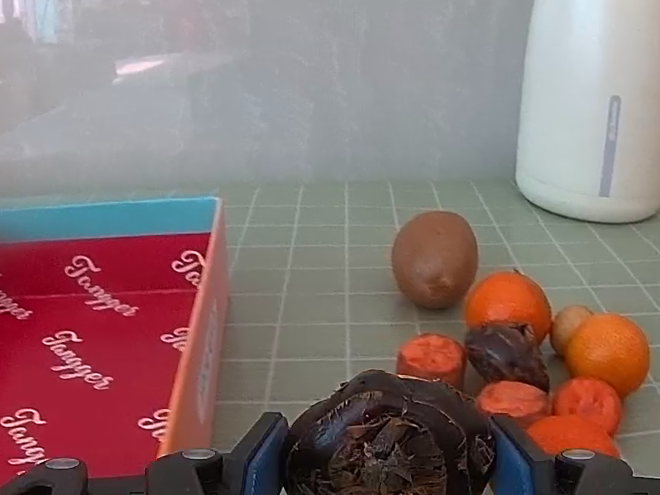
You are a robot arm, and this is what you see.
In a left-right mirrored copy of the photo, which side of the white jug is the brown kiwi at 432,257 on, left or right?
Right

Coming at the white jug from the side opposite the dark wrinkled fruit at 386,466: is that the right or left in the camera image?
Right

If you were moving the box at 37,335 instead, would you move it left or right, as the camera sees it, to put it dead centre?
Right

